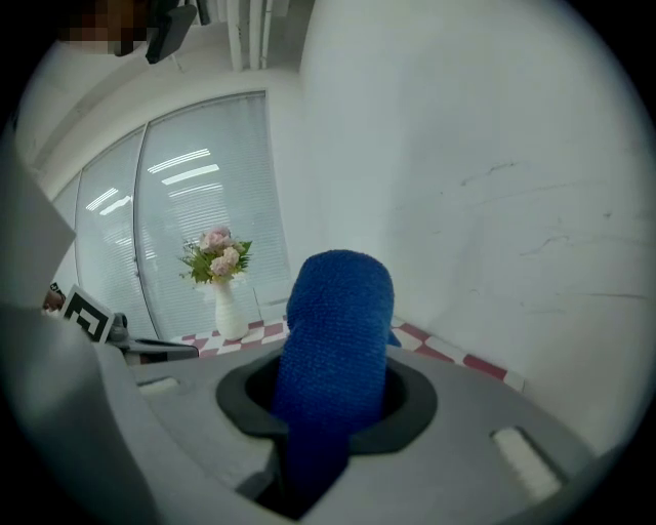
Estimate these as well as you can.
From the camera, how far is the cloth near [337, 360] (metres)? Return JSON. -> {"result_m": 0.062}
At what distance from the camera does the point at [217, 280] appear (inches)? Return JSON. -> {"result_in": 14.9}
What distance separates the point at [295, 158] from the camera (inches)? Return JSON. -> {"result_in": 34.2}
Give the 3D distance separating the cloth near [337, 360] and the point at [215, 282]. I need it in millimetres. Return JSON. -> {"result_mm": 484}
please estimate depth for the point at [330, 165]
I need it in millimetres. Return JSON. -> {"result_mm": 661}
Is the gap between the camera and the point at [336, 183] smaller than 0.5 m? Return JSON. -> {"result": false}
